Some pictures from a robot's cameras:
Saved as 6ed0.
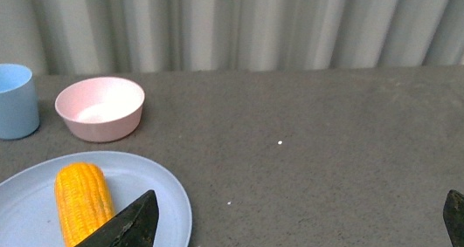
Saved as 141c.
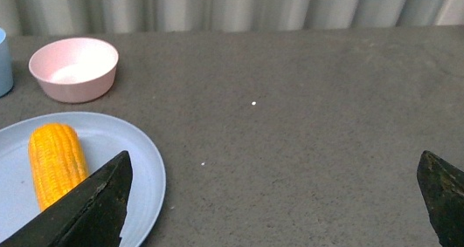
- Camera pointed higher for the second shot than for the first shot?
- no
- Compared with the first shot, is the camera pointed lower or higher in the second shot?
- lower
